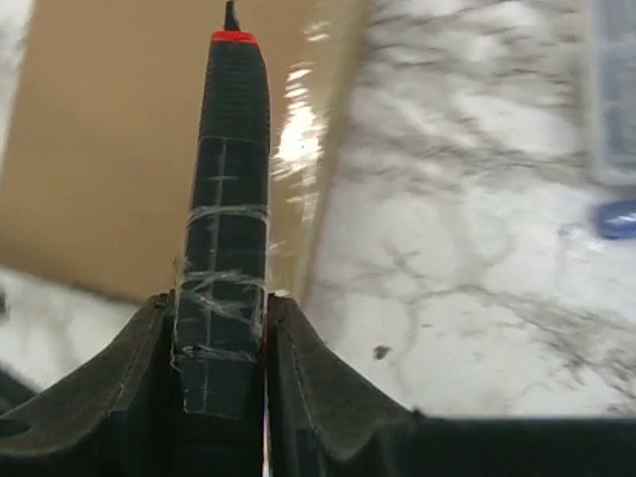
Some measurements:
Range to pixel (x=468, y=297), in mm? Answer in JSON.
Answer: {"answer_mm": 355}
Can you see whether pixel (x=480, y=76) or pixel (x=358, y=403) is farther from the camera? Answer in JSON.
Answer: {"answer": "pixel (x=480, y=76)"}
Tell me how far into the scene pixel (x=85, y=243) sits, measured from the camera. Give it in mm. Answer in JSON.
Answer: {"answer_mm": 322}
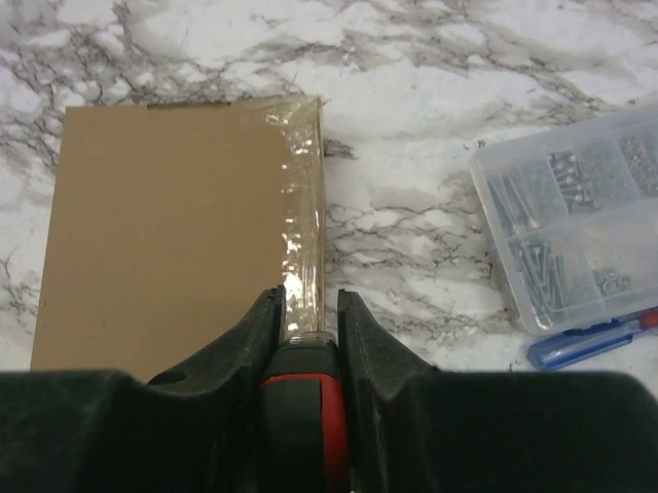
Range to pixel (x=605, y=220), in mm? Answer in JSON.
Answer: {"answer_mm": 289}
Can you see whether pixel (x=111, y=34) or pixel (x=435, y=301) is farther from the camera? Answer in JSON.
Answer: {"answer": "pixel (x=111, y=34)"}
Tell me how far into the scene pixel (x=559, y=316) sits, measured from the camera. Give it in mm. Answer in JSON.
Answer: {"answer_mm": 260}
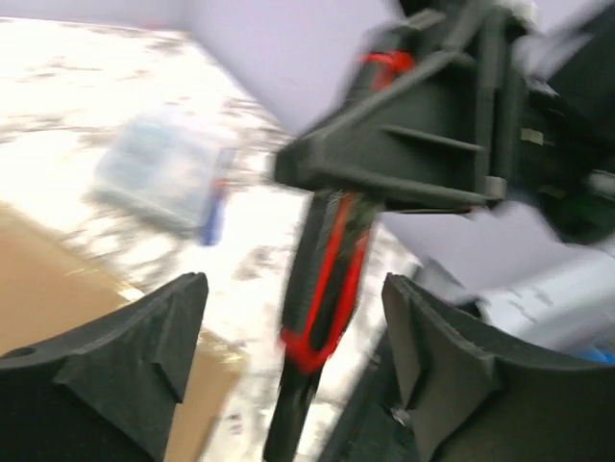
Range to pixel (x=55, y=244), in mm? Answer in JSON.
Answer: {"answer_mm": 311}
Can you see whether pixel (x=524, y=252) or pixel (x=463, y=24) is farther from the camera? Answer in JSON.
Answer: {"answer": "pixel (x=524, y=252)"}
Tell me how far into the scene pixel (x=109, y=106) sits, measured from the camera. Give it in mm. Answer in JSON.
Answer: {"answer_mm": 545}
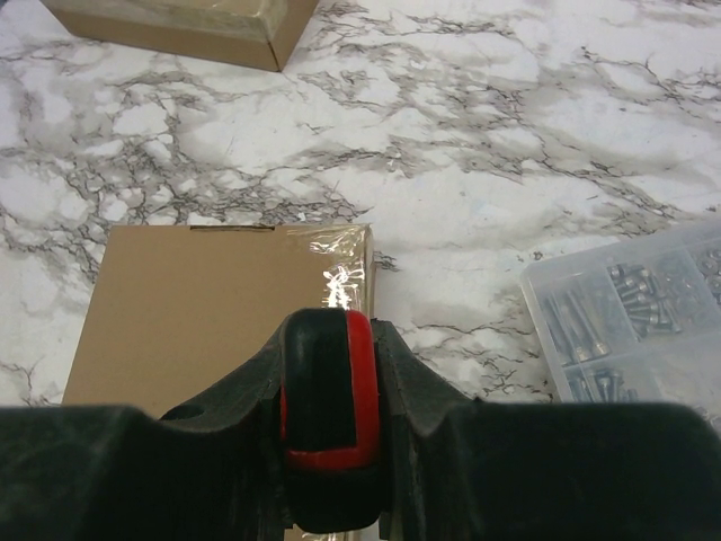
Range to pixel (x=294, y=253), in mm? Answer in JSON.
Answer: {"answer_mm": 280}
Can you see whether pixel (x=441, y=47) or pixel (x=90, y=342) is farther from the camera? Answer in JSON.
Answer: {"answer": "pixel (x=441, y=47)"}
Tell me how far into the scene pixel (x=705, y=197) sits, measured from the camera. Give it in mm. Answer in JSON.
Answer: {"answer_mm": 324}
